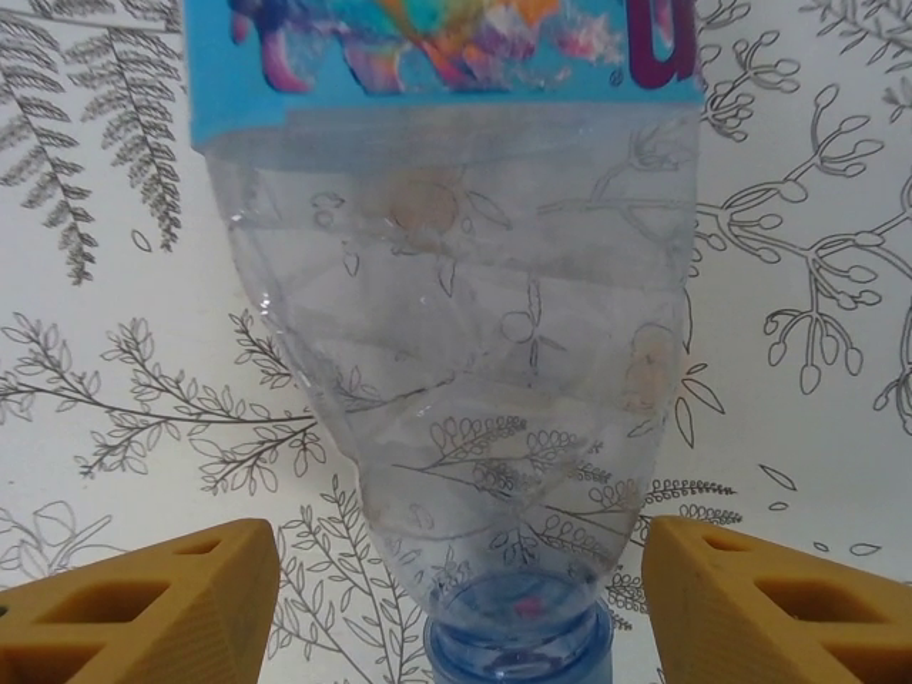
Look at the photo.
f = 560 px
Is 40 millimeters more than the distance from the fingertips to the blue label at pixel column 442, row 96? no
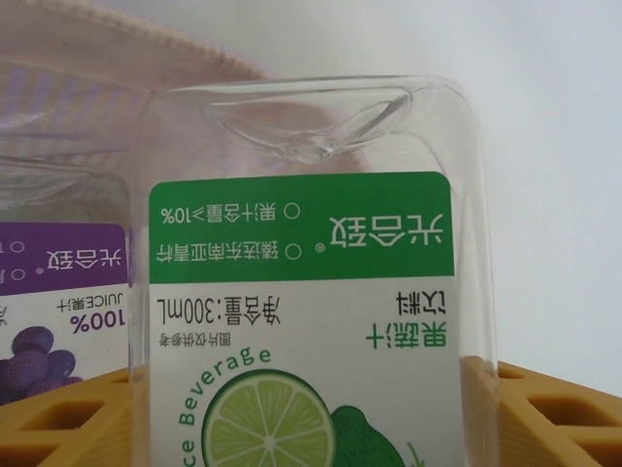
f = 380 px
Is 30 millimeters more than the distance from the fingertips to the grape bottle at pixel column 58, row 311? no
